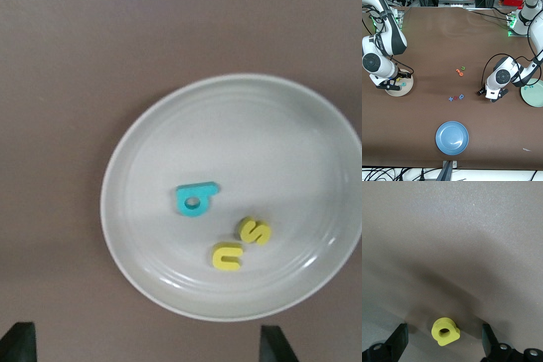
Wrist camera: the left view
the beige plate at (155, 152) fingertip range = 15.1 centimetres
